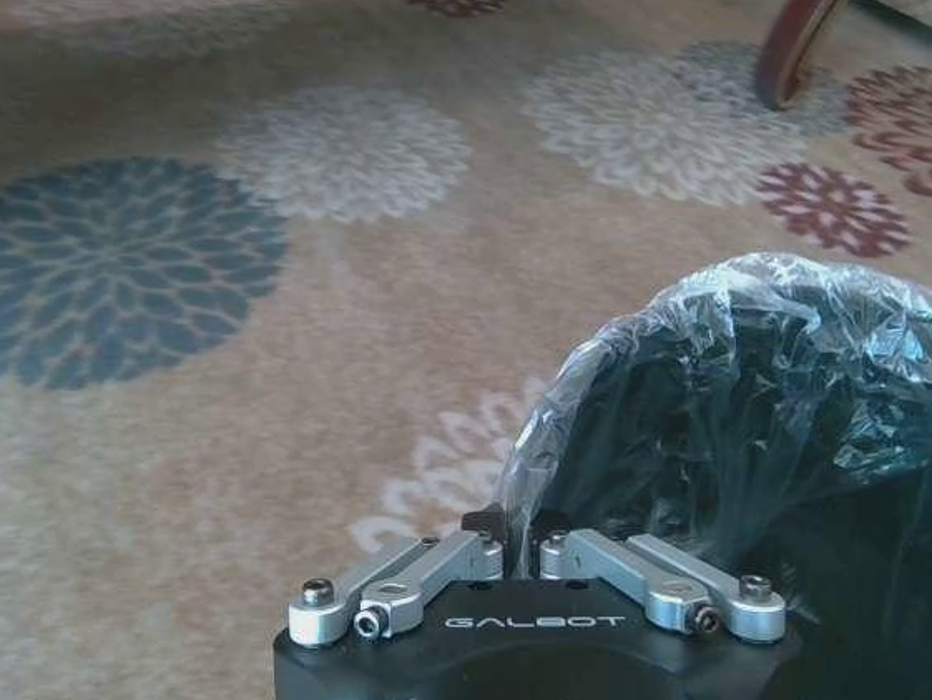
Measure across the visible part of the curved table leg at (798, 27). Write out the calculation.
Physical size ≈ 6.9 cm
Opposite edges: (779, 17), (819, 38)
Apparent size = √((819 - 779)² + (38 - 17)²) = 45 px
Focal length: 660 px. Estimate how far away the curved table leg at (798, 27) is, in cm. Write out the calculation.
Depth = focal length × physical size / apparent size = 660 × 6.9 / 45 = 101.2 cm
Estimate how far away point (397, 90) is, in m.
1.004
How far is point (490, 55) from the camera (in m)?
1.110
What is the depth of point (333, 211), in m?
0.803
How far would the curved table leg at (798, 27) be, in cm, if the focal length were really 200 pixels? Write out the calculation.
Depth = focal length × physical size / apparent size = 200 × 6.9 / 45 = 30.7 cm
